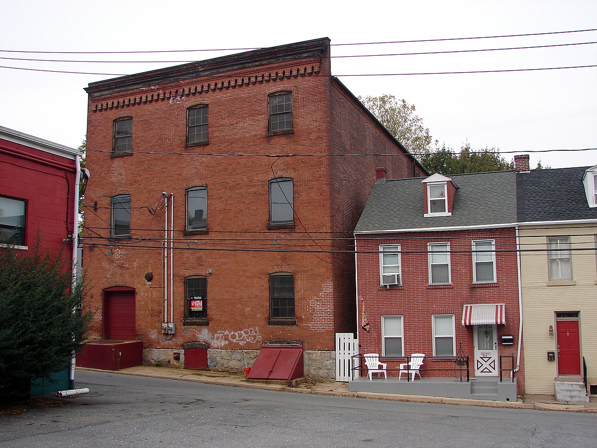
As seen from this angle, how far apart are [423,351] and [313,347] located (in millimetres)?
4061

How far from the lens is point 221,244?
24984mm

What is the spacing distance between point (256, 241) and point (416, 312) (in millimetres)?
6785

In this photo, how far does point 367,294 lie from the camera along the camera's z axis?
917 inches

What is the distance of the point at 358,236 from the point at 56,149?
37.2ft

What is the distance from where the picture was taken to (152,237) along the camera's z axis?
1034 inches

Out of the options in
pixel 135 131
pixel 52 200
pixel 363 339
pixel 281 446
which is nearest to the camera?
pixel 281 446

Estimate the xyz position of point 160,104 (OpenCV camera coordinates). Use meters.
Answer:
(-6.05, -5.22, 26.80)

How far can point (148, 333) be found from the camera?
25922 mm

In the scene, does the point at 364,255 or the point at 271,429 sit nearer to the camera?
the point at 271,429

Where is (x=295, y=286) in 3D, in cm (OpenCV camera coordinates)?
(-11, 242, 2370)

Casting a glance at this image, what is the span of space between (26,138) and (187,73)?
10.2 m

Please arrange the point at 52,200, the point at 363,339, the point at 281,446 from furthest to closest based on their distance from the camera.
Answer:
the point at 363,339 > the point at 52,200 > the point at 281,446

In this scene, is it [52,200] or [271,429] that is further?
[52,200]

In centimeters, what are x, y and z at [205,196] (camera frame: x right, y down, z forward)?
(-392, -116, 2566)

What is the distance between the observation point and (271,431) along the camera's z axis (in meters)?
13.3

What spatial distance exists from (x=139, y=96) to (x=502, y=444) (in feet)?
68.9

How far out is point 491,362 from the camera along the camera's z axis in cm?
2169

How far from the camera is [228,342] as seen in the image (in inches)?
963

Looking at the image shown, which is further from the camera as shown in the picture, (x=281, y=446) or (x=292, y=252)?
(x=292, y=252)

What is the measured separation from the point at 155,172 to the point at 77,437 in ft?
51.7

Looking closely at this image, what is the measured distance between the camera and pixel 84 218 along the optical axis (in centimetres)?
2761

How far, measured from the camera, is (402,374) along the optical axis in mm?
22406
